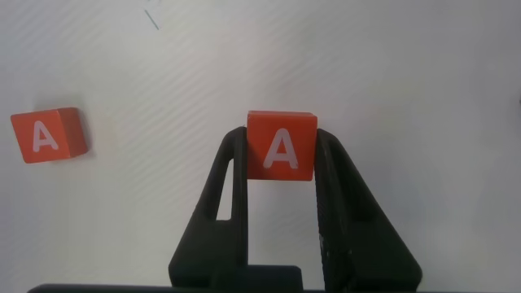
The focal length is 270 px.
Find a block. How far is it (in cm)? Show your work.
Position in the image: (281, 133)
Edge pixels: (280, 179), (282, 111)
Size in the image = √((282 - 280)² + (179 - 111)²) = 68 px
True size ≈ 3.0 cm
Depth = focal length × true size / size in the image = 270 × 3.0 / 68 = 11.9 cm
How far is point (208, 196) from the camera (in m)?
0.086
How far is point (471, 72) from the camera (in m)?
0.151
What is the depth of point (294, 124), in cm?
11.1
